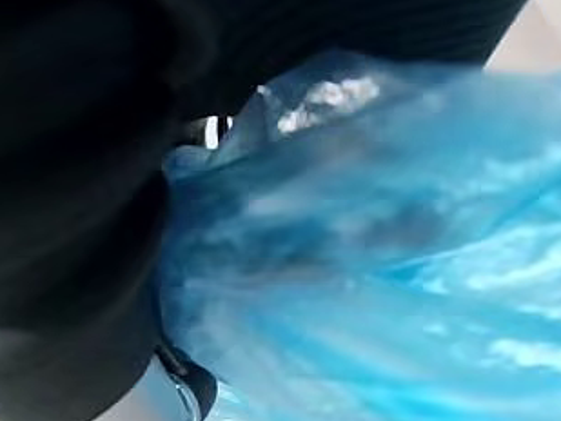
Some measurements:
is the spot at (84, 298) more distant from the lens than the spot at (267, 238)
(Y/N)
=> N
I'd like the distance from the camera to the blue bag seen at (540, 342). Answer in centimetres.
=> Around 7.8 cm
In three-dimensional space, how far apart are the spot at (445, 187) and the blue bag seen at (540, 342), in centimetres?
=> Around 2.6 cm
